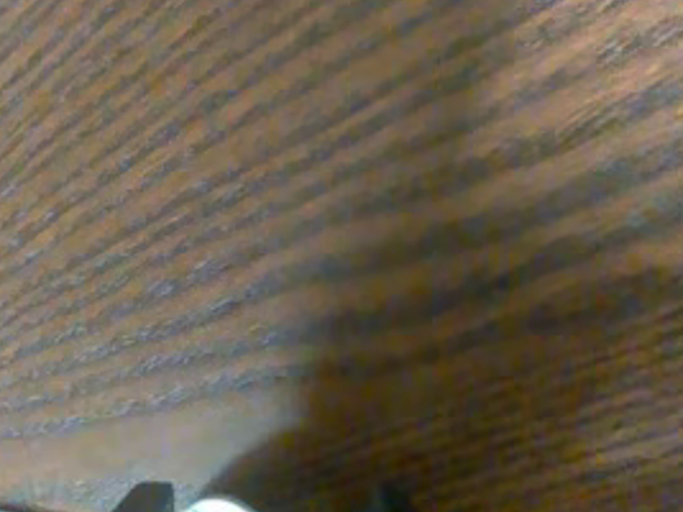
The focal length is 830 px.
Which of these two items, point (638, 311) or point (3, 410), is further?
point (3, 410)

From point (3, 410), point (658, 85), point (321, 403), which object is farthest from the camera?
point (3, 410)

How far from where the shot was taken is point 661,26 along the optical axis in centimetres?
7.7

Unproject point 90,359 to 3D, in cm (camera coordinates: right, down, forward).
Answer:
(-3.7, 1.5, 11.9)

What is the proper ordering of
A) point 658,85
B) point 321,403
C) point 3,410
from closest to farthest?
point 658,85 < point 321,403 < point 3,410

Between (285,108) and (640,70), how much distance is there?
0.038 metres

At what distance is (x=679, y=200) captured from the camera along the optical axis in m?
0.080

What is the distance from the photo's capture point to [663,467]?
85 mm

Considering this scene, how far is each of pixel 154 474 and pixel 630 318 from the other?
0.225 feet

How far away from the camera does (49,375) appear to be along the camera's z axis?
0.405 ft

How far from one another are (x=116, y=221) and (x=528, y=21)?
60mm

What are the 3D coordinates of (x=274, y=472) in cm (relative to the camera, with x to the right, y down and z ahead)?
(-0.9, 2.8, 10.7)

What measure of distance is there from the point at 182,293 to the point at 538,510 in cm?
5.0

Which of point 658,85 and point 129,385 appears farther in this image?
point 129,385

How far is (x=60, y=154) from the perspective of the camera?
0.374 ft

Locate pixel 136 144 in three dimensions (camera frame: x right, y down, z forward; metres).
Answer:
(-0.027, -0.015, 0.107)

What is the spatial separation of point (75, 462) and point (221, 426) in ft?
0.098

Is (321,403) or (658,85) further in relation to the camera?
(321,403)

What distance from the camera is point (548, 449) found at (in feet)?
0.295

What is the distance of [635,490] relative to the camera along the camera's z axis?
0.087 meters

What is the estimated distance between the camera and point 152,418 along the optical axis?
11.5 cm

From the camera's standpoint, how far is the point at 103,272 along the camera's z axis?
0.114 metres
